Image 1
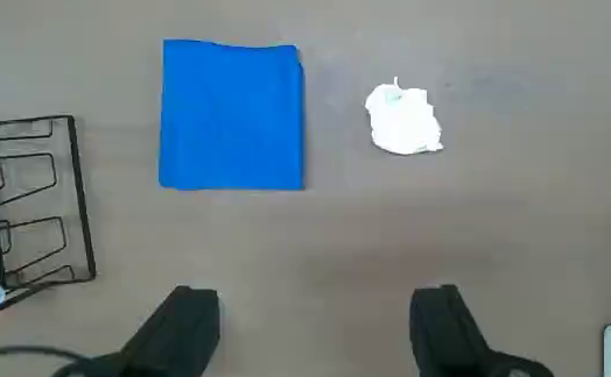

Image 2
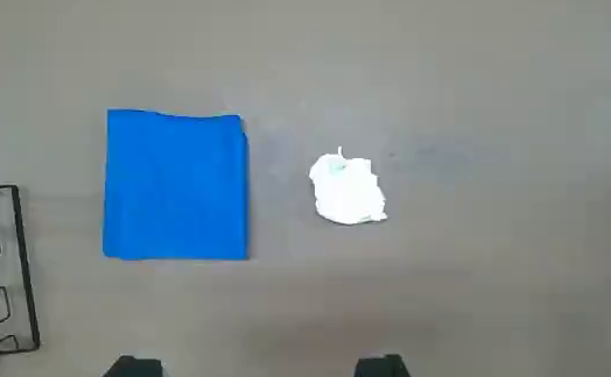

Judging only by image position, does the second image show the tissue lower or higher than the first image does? Lower
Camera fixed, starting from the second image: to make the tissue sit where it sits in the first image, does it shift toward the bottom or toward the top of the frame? Toward the top
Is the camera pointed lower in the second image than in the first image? No
